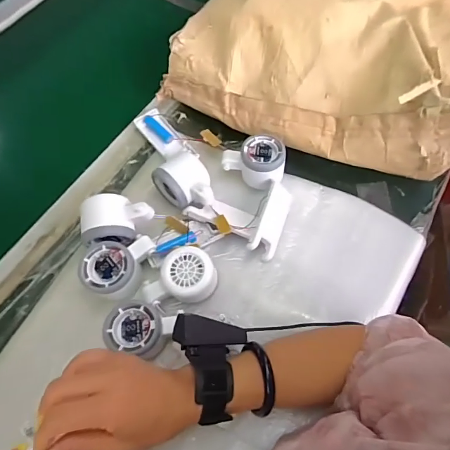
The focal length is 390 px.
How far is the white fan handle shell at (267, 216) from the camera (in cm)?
49.2
